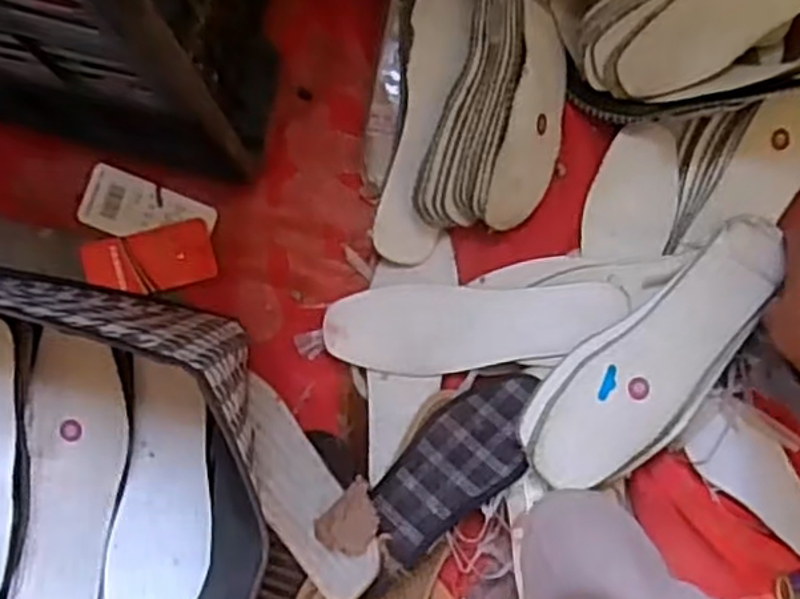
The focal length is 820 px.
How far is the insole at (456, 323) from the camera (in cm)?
60.4
